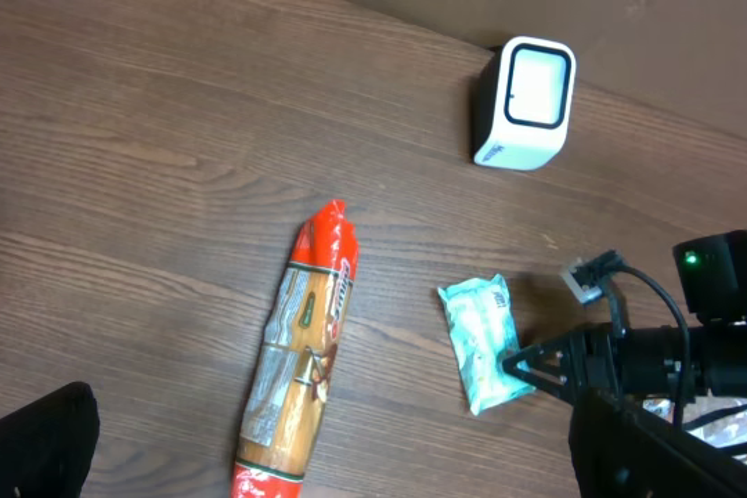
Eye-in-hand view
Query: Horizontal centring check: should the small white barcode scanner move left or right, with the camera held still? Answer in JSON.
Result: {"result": "left"}
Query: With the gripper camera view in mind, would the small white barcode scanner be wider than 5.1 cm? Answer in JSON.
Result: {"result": true}
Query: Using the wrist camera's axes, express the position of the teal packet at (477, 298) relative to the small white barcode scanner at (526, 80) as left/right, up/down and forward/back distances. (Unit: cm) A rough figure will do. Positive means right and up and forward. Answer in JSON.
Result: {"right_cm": -5, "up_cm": -23, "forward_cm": 0}
